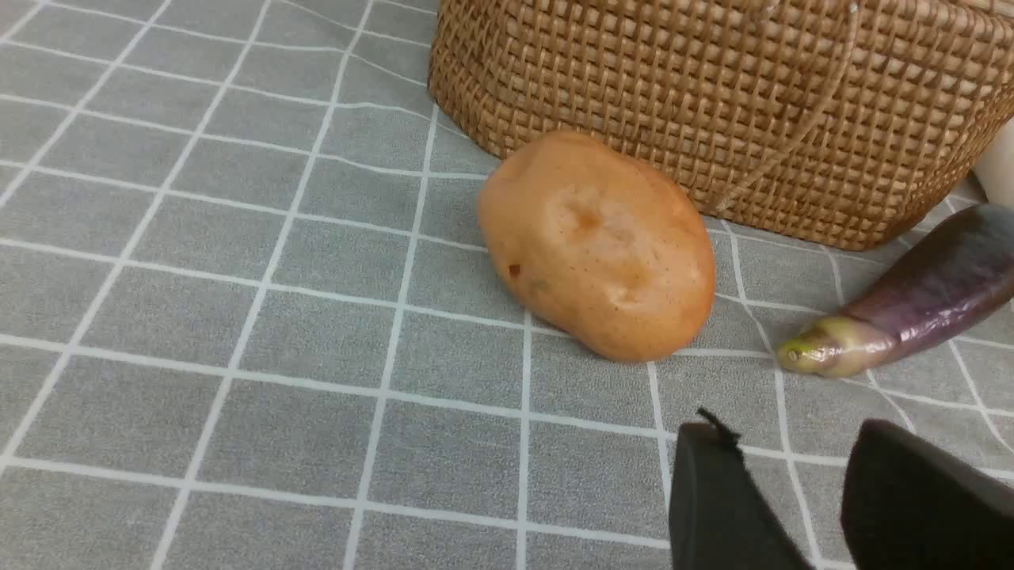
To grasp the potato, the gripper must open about 9.3cm.
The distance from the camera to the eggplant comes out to 29.3cm.
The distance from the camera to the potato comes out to 23.6cm.
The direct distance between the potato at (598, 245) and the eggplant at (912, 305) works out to 14.7cm.
